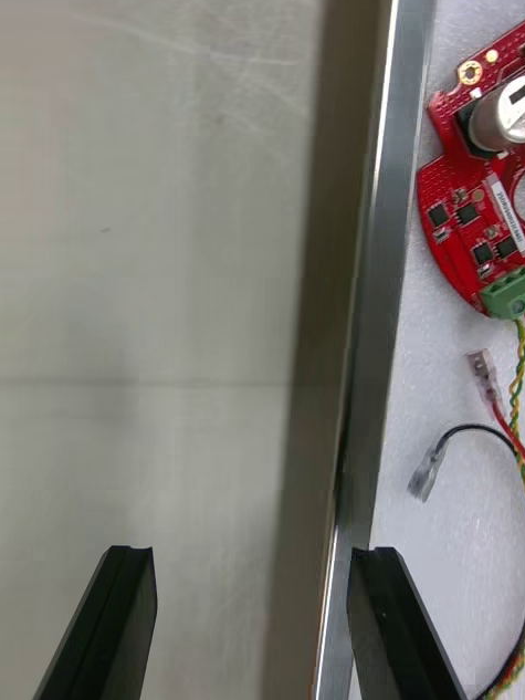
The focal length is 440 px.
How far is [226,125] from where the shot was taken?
121 mm

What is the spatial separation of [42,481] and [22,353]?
39 mm

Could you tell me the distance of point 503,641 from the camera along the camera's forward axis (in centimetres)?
18.7

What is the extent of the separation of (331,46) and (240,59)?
0.027 meters

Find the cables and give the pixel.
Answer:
(522, 356)

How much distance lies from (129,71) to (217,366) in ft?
0.275

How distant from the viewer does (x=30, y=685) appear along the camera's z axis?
0.455 ft

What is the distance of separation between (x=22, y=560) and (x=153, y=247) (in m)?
0.103

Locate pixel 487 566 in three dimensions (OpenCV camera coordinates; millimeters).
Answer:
(91, 87, 176)

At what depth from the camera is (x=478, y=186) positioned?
0.140m

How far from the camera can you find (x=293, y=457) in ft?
0.481

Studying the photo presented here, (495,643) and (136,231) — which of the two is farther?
(495,643)

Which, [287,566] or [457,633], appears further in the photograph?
[457,633]

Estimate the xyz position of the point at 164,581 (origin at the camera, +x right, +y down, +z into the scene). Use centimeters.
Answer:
(-3.3, 7.8, 14.6)

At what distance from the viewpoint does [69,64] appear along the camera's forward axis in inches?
4.27

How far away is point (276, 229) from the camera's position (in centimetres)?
13.0

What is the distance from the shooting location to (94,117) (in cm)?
11.2

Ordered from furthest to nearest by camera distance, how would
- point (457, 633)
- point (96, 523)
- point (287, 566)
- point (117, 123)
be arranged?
point (457, 633) > point (287, 566) > point (96, 523) > point (117, 123)
